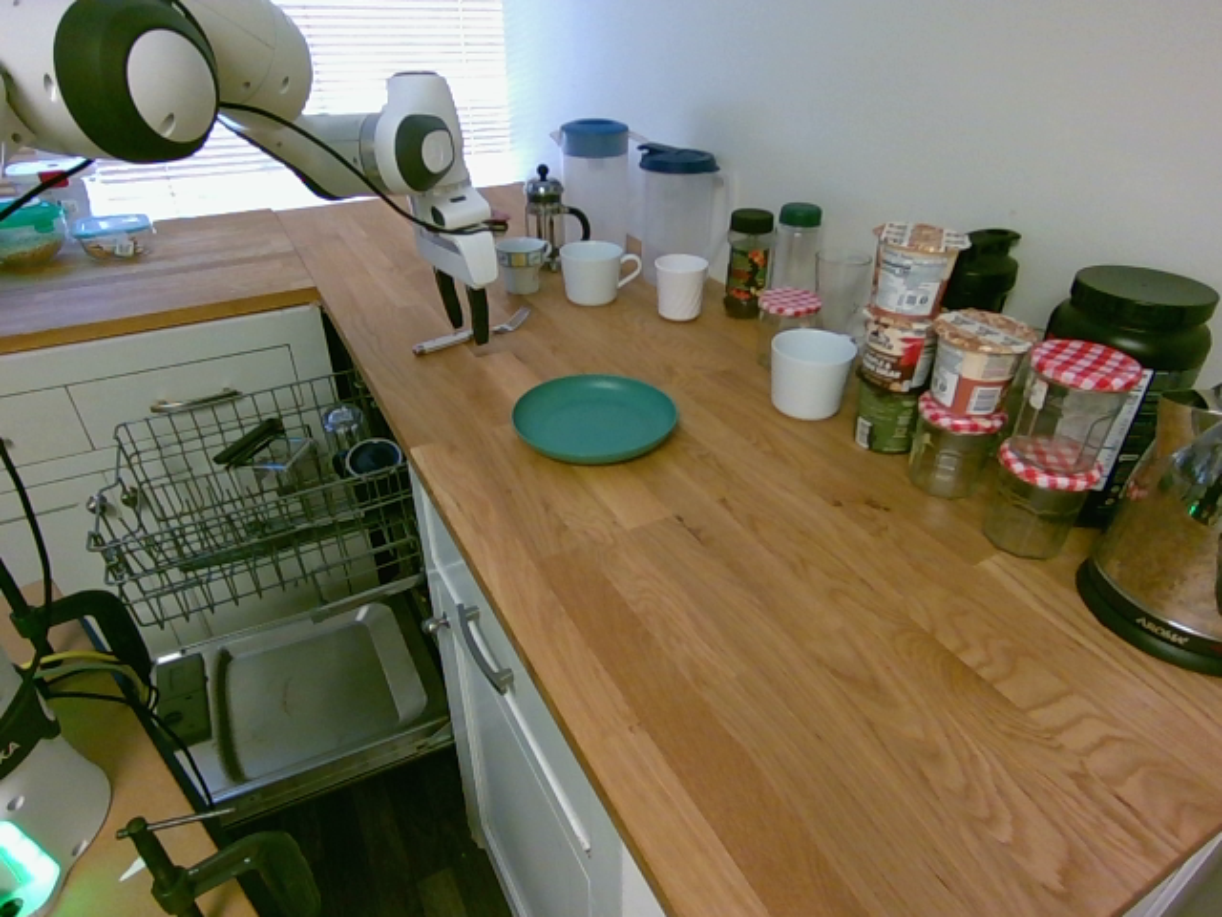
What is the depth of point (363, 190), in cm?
87.8
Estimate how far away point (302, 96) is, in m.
0.67
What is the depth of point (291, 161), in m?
0.84
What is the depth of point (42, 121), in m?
0.49
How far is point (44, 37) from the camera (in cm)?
45.7
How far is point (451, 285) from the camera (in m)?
1.09
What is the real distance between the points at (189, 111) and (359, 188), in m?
0.38
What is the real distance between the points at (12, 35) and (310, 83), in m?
0.24
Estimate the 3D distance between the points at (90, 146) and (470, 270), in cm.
48.1
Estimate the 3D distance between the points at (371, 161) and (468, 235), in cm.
14.6
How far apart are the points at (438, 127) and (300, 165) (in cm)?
16.4
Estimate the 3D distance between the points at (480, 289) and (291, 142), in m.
0.29
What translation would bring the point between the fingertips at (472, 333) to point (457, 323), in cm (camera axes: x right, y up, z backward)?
-2.8, 1.9, -2.4
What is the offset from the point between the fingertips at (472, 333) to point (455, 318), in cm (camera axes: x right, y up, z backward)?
-3.0, 2.6, -1.9
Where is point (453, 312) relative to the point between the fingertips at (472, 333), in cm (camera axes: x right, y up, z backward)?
-3.1, 3.4, -1.3
